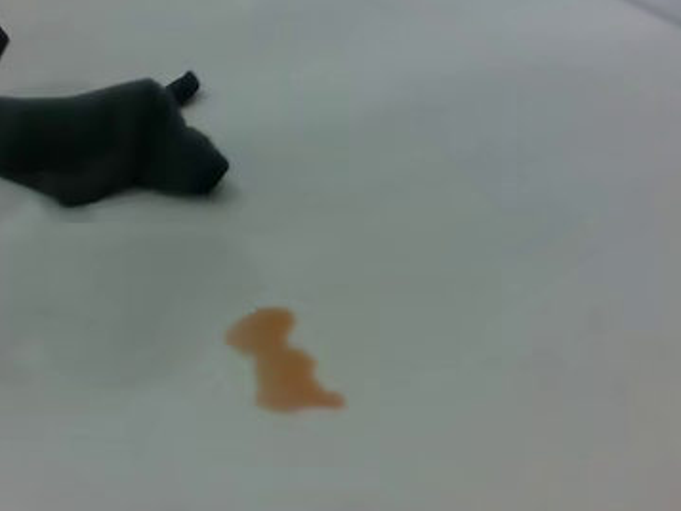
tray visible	No
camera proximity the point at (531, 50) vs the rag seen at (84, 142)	rag seen at (84, 142)
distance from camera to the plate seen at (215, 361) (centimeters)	Not in frame
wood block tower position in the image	Not in the image
